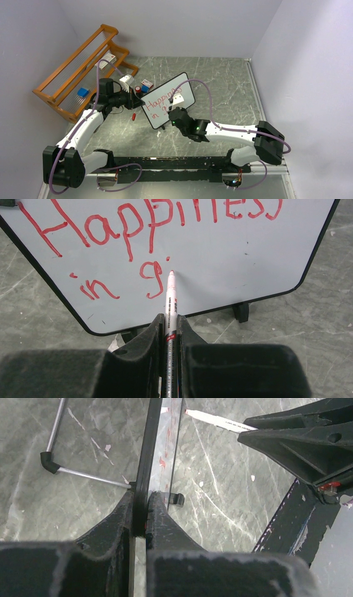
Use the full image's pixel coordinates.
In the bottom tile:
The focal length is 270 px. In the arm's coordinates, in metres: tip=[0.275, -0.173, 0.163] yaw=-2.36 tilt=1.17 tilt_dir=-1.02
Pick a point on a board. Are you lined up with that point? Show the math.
Board: at (164, 427)
Going straight down, the gripper lands at: (80, 509)
Offset right in the image: about 0.010 m
Offset up in the image: about 0.042 m
Image right, in the arm's axes = (cos(yaw), sin(yaw)) = (cos(-2.36), sin(-2.36)) = (-0.710, -0.704)
Image up, in the arm's axes = (-sin(yaw), cos(yaw)) = (0.704, -0.710)
Move = offset right * image right + offset up * image up = 0.010 * (-0.710, -0.704) + 0.042 * (0.704, -0.710) = (0.022, -0.037) m
Goal = tip + move = (0.275, -0.173) + (0.022, -0.037) = (0.297, -0.210) m
Length of the move = sqrt(0.022^2 + (-0.037)^2) = 0.043 m
Lined up (within 0.02 m)? 0.043 >= 0.02, so no
